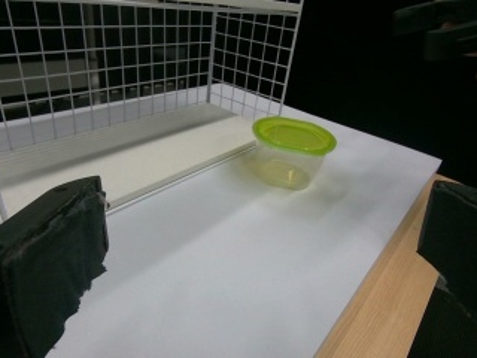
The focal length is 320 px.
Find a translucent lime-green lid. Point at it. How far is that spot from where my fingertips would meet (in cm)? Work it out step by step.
Where the fingertips would meet: pixel (260, 200), depth ≈ 11.4 cm
Translucent lime-green lid: pixel (294, 134), depth ≈ 42.7 cm
Ahead = object depth - fingertip depth = 42.7 - 11.4 = 31.3 cm
Right of the fingertips ≈ 7.2 cm
Down from the fingertips ≈ -6.6 cm
Total distance = √(ahead² + right² + down²) = √(31.3² + 7.2² + (-6.6)²) = 32.8 cm
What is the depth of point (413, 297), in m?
0.303
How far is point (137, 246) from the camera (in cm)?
28.8
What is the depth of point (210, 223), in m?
0.330
